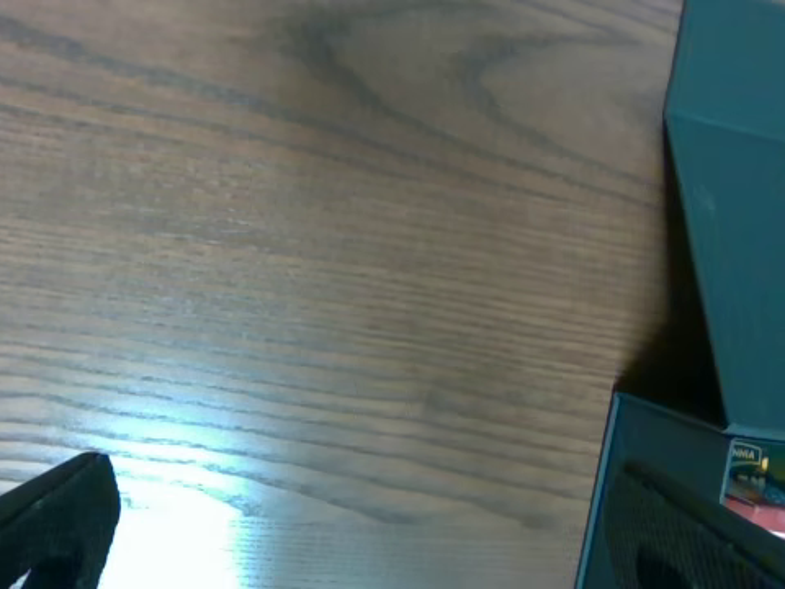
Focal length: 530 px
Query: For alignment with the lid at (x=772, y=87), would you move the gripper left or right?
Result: right
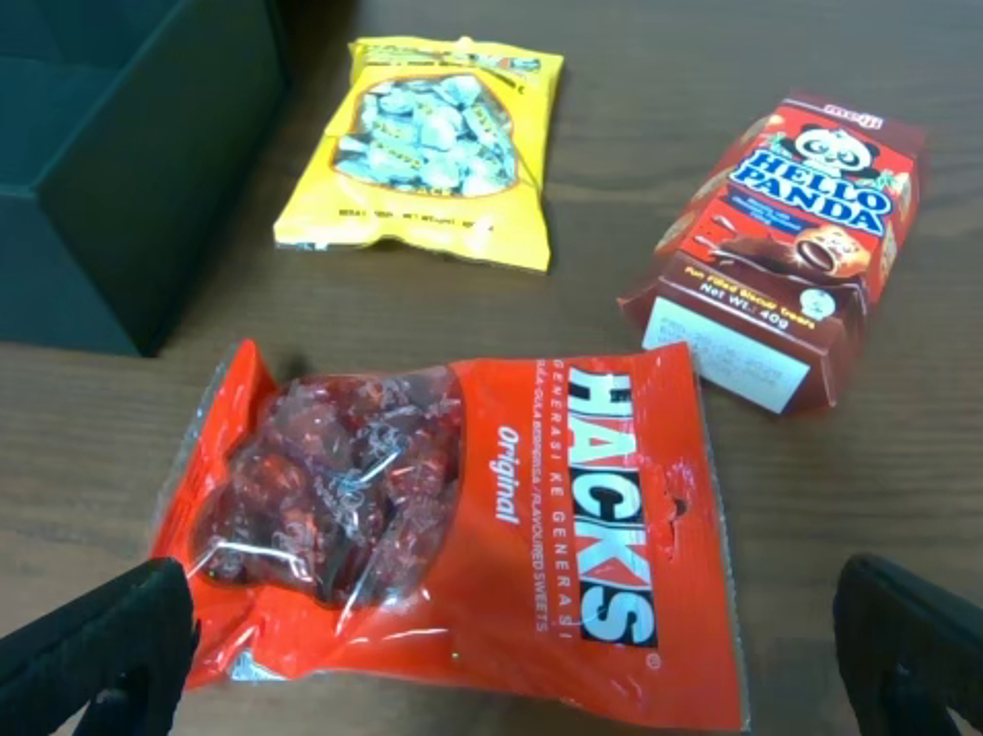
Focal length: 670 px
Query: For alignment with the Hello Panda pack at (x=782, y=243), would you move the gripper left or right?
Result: right
